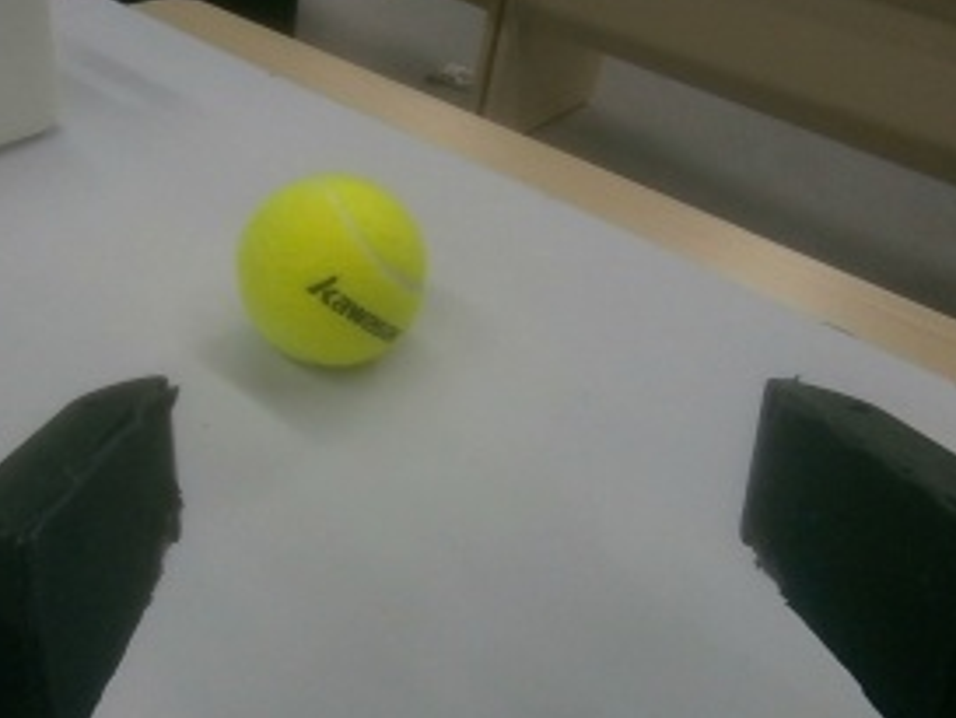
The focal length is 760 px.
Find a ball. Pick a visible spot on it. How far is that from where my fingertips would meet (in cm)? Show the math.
Where the fingertips would meet: pixel (454, 411), depth ~ 11.2 cm
Ball: pixel (334, 271), depth ~ 24.7 cm
Ahead = object depth - fingertip depth = 24.7 - 11.2 = 13.5 cm
Right of the fingertips ~ -2.8 cm
Down from the fingertips ~ -3.7 cm
Distance = sqrt(ahead**2 + right**2 + down**2) = sqrt(13.5**2 + (-2.8)**2 + (-3.7)**2) = 14.3 cm
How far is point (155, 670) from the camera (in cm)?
19.6
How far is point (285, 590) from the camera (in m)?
0.218
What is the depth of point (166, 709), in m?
0.189
